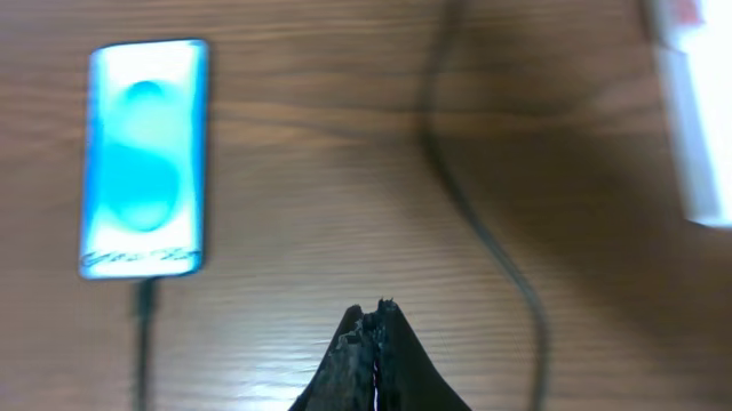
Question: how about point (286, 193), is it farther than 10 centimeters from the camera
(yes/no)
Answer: yes

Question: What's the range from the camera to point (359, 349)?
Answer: 7.0 centimeters

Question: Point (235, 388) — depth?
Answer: 22.9 centimeters

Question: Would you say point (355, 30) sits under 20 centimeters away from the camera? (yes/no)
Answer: no

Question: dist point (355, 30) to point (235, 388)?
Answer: 24.9 centimeters

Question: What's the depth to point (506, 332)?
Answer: 22.9 centimeters

